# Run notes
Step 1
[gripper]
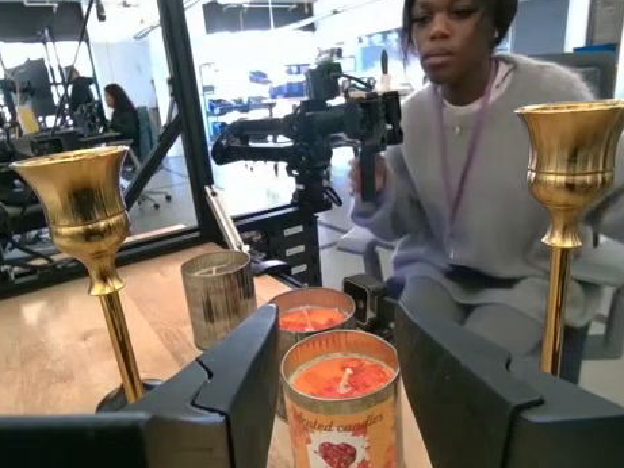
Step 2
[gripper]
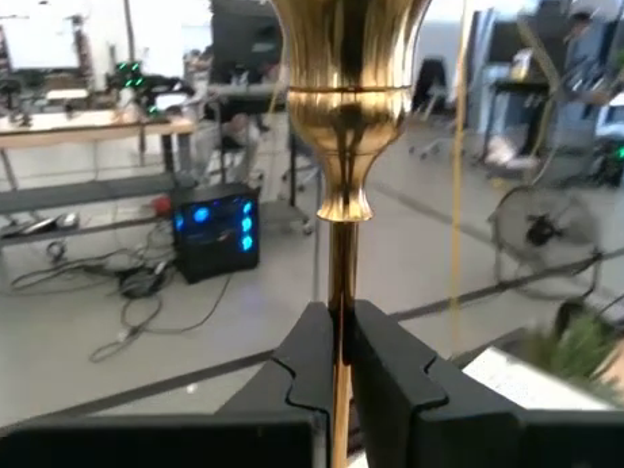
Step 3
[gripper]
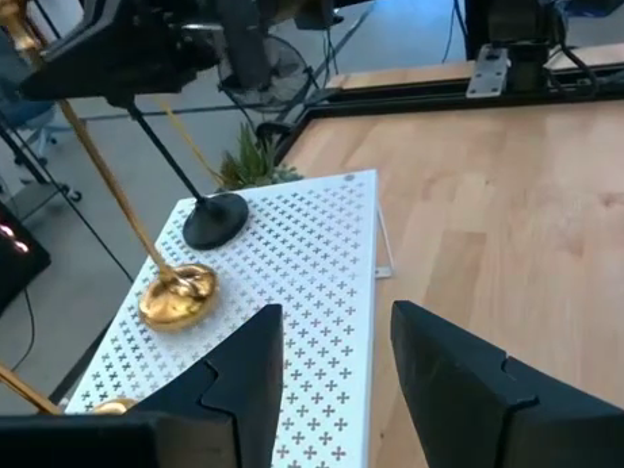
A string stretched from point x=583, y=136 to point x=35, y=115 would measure 390 centimeters.
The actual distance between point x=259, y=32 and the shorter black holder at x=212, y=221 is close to 23 centimeters.
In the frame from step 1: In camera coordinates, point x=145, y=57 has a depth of 424 centimeters.
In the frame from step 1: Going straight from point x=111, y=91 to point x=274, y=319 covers 466 centimeters.
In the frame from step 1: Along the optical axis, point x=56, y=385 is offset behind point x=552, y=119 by 30 centimeters.
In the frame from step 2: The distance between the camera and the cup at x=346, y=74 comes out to 8 centimeters.
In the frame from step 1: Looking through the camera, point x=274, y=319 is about 9 centimeters away.
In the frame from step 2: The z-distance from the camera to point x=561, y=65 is 435 centimeters.
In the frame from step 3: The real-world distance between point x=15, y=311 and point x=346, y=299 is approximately 245 centimeters.
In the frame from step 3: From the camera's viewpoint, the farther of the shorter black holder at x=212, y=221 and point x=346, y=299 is the shorter black holder at x=212, y=221.
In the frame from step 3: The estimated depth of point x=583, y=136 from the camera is 59 centimeters.
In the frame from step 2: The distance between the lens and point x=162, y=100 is 265 centimeters.
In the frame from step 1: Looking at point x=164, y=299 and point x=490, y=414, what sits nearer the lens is point x=490, y=414.
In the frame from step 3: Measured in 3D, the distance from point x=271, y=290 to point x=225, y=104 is 328 centimeters.
